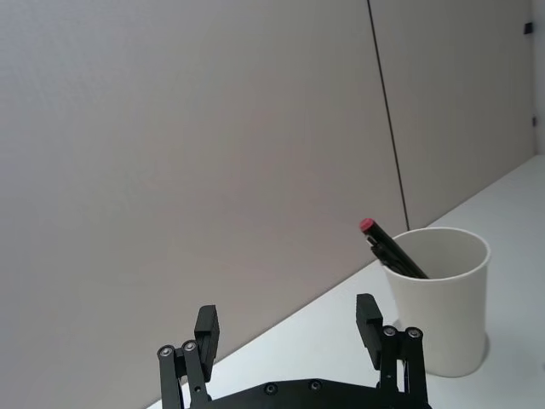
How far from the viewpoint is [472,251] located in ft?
0.977

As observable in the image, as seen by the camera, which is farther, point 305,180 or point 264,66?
point 305,180

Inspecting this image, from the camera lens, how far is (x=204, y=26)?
0.342 metres

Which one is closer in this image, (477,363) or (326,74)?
(477,363)

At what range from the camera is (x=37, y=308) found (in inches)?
11.79

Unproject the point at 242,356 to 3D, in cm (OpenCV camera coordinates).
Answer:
(-3.7, 18.5, 39.4)

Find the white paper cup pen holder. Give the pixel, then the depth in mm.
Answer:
(443,299), 263 mm

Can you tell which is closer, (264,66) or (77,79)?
(77,79)

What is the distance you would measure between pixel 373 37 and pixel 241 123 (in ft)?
0.753

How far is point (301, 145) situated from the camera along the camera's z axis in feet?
1.368

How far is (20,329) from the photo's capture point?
0.295 metres

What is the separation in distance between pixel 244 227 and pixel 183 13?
23.4 cm

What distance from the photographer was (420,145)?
0.523 metres

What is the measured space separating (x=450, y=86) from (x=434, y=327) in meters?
0.416

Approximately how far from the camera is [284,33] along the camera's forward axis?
1.267 ft

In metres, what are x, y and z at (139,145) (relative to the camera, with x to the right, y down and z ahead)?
(-0.131, -0.053, 0.326)

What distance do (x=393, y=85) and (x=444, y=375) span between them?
368mm

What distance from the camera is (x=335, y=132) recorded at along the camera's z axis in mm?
441
